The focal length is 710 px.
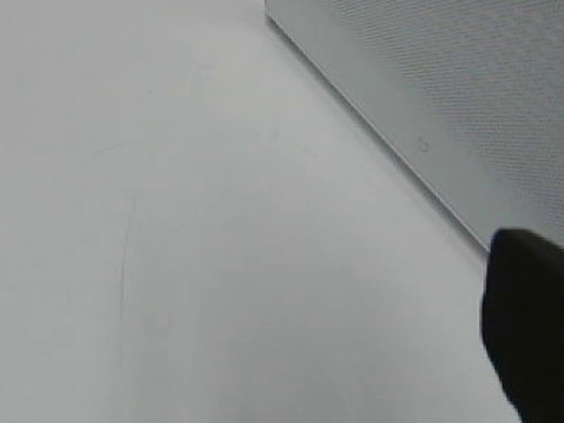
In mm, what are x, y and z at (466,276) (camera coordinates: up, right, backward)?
(-36, 105, -429)

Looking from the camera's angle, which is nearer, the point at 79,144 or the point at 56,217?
the point at 56,217

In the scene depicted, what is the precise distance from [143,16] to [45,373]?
0.294 m

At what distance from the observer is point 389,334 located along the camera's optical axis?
1.321 feet

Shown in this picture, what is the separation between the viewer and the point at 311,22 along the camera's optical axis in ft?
1.609

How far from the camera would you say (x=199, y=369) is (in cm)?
38.1

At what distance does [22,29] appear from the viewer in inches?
20.69

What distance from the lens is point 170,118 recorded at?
0.483 m

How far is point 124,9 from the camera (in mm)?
548

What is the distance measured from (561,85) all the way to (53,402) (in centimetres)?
28.6

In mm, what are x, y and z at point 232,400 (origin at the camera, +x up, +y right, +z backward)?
(-95, -26, -374)

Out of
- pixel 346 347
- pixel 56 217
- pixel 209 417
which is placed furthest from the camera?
pixel 56 217

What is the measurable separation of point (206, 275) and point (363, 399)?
0.107 m

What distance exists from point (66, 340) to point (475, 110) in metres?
0.250

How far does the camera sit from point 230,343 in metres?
0.391

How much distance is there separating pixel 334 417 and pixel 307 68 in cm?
25.5

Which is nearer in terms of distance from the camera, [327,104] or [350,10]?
[350,10]

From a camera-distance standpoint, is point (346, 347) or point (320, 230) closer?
point (346, 347)

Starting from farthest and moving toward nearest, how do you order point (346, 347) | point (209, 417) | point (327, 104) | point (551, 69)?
point (327, 104)
point (346, 347)
point (209, 417)
point (551, 69)

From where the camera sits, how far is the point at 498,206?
40.8 centimetres

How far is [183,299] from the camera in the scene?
40.3cm

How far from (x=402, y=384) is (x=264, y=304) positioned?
82 millimetres

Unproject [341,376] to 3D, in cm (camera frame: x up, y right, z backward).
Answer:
(-8.5, 3.0, -38.7)
